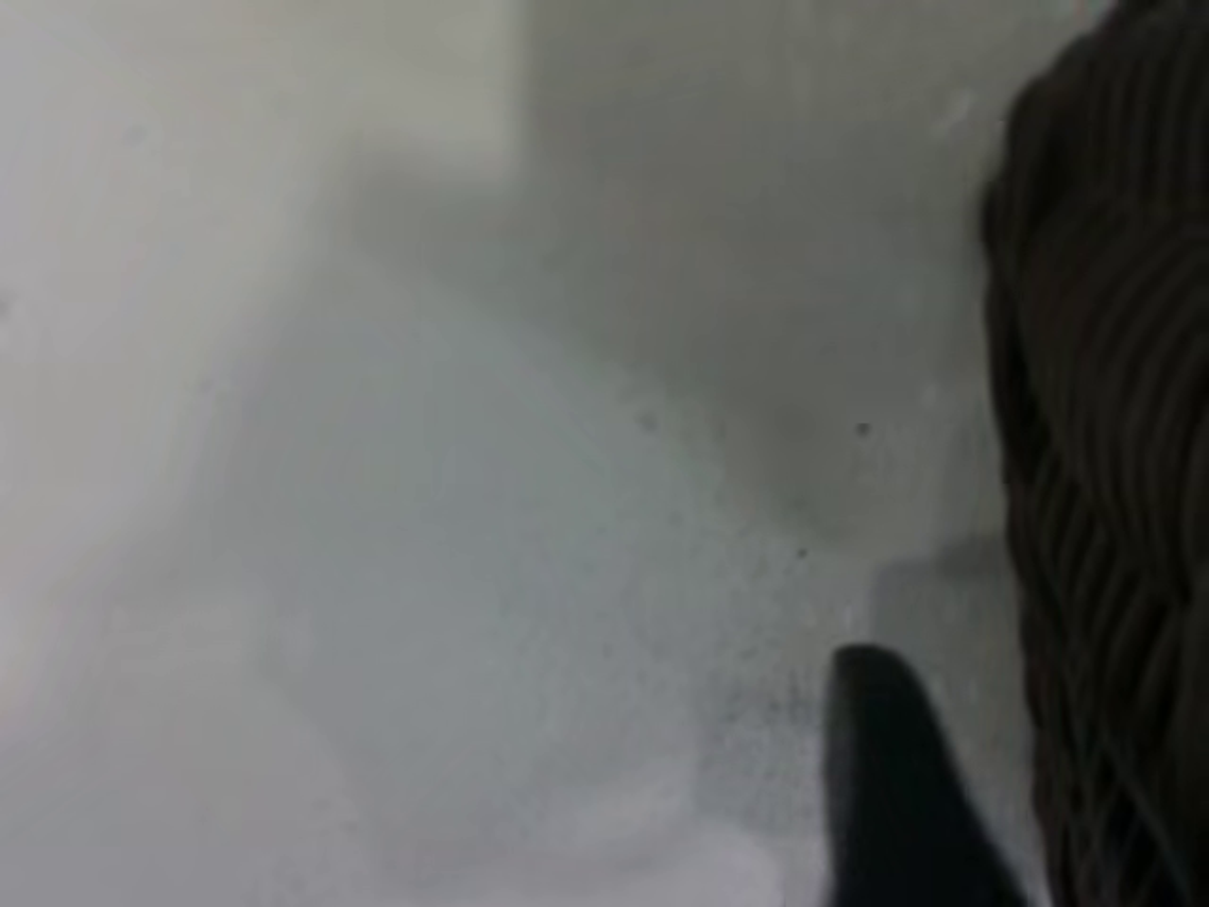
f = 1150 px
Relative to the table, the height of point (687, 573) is 0 cm.
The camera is 13 cm above the table.
